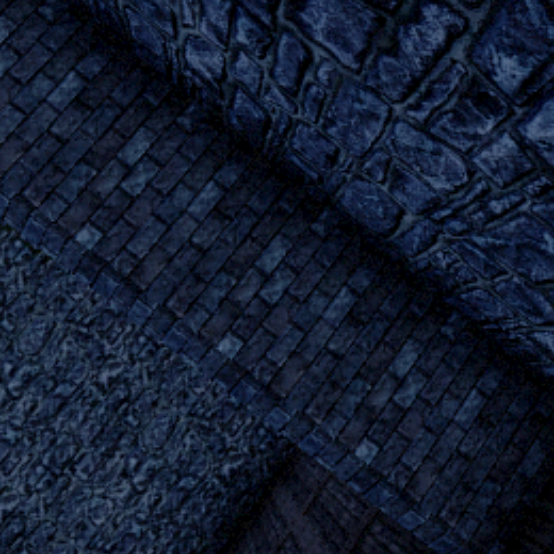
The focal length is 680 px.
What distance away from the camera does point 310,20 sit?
3.61 m

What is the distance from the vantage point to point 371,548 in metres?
8.44

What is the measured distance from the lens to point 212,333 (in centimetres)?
586

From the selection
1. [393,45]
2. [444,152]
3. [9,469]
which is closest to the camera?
[393,45]

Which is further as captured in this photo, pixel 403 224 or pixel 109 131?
pixel 109 131

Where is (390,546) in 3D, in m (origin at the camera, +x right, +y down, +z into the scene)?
(1.36, 3.17, 8.00)

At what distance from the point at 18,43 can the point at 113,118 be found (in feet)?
3.31

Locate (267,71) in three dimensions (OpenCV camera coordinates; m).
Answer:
(-0.05, -1.36, 4.51)

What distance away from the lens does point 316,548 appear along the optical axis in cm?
1006

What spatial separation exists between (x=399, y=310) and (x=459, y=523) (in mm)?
1941

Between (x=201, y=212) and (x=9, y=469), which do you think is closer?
(x=201, y=212)

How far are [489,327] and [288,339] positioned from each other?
1765 mm

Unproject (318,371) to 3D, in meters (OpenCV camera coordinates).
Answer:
(0.38, 0.82, 5.93)

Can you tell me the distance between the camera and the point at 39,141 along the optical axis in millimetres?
5865

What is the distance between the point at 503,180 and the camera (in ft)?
12.0

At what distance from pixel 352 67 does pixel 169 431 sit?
1316cm

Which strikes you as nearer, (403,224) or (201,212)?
(403,224)

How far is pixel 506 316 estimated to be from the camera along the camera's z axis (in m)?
5.40

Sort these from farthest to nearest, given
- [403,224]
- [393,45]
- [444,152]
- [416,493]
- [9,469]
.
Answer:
1. [9,469]
2. [416,493]
3. [403,224]
4. [444,152]
5. [393,45]

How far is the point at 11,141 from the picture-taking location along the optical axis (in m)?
5.84

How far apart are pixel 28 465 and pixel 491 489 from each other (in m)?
12.0

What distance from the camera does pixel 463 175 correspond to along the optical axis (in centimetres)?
391

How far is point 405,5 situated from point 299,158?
2593 mm
